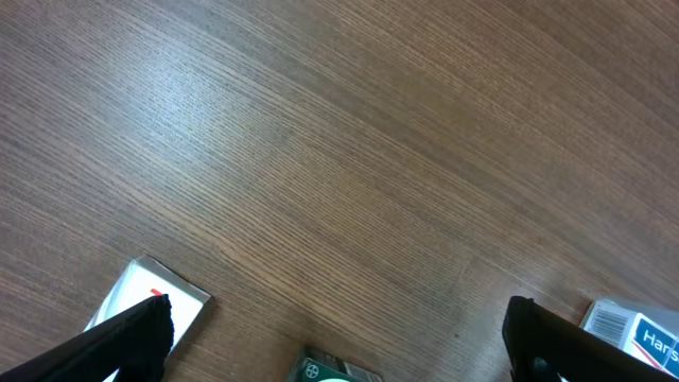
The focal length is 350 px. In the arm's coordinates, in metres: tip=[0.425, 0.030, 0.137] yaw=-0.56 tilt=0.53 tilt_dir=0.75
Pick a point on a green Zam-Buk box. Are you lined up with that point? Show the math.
Green Zam-Buk box: at (314, 361)
Going straight down, the gripper lands at: (306, 250)
Offset right in the image ~ 0.005 m
Offset up in the image ~ -0.068 m
Image right, in the arm's axes = (cos(yaw), sin(yaw)) = (cos(-0.56), sin(-0.56)) = (0.847, -0.531)
Image up, in the arm's axes = (-sin(yaw), cos(yaw)) = (0.531, 0.847)
Move = offset right * image right + offset up * image up = 0.005 * (0.847, -0.531) + (-0.068) * (0.531, 0.847) = (-0.032, -0.060) m
New position = tip + move = (0.425, 0.030) + (-0.032, -0.060) = (0.393, -0.030) m
Length of the move = sqrt((-0.032)**2 + (-0.060)**2) = 0.068 m
Lined up (within 0.02 m)? 0.068 >= 0.02, so no
